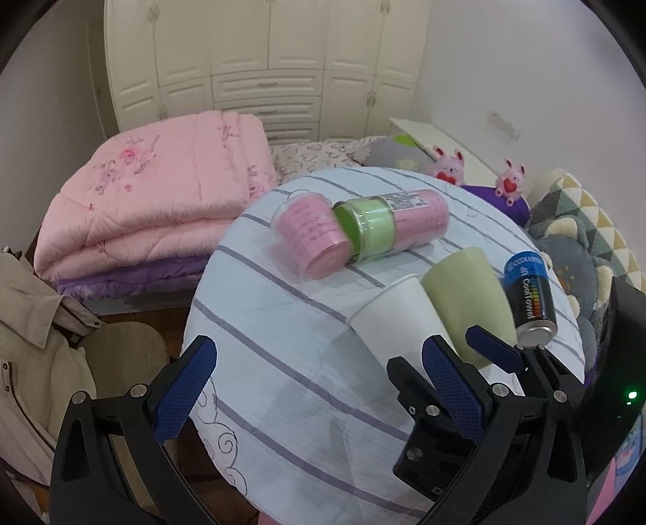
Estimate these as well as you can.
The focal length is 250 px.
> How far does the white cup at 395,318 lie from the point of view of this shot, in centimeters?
The camera is 16.6 cm from the white cup at 395,318.
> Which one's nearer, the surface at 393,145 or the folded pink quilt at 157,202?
The folded pink quilt at 157,202 is in front.
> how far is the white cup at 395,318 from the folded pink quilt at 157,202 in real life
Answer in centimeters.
Best guess: 66.9 cm.
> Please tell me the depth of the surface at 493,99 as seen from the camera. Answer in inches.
Close to 35.6 in.
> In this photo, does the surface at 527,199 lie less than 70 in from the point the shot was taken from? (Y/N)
Y
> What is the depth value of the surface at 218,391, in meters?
About 0.172 m from the camera.
